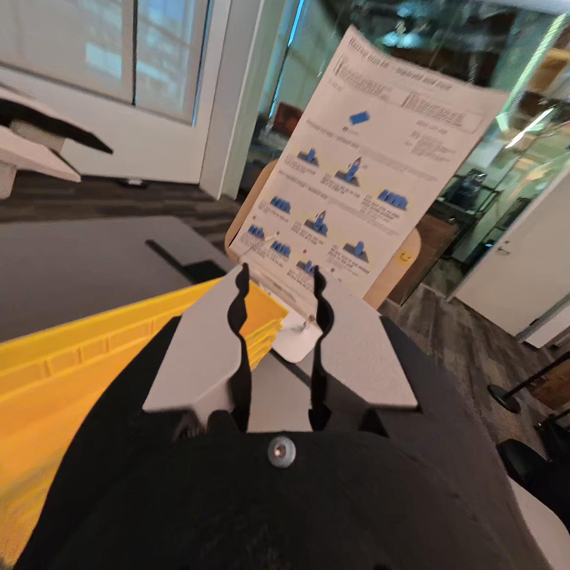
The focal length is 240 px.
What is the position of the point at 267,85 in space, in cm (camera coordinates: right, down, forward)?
(-26.5, -298.6, 358.8)

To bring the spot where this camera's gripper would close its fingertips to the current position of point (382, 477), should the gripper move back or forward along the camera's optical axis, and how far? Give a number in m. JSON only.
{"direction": "back", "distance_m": 0.107}

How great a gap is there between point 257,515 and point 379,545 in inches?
0.81

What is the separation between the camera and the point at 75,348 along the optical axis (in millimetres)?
232

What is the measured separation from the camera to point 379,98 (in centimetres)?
41.2

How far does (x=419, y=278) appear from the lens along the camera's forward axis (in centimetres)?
250.9

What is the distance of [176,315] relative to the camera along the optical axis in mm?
321

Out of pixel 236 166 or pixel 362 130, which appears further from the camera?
pixel 236 166

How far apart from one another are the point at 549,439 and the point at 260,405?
8.103 feet

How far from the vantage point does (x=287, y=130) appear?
3752 mm

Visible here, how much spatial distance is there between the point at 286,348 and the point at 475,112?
0.523 meters

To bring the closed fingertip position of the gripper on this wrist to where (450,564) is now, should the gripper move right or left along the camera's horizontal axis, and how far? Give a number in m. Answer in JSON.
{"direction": "right", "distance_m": 0.027}

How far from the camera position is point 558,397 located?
6.912 ft

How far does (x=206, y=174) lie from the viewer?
3.397 metres

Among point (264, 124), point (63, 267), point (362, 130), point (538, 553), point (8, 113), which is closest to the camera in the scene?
point (538, 553)

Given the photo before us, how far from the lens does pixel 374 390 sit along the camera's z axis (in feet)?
0.217

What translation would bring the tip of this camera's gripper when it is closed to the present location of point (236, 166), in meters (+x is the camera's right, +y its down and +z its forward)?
(-0.697, -1.705, 3.312)

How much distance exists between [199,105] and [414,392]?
3749 millimetres

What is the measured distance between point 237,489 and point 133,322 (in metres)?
0.281

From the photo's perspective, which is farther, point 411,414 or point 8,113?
point 8,113

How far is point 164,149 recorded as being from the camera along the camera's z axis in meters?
2.865

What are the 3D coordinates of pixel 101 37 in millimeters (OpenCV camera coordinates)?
(-1557, -2098, 2025)

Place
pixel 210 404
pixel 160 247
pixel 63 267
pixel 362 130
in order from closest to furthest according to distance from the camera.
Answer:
pixel 210 404 → pixel 362 130 → pixel 63 267 → pixel 160 247

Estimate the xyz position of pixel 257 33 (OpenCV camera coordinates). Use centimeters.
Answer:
(-30.4, -281.7, 267.8)

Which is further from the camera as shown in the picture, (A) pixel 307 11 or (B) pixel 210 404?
(A) pixel 307 11

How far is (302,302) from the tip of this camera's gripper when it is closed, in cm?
29.6

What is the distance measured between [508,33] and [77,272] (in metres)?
4.545
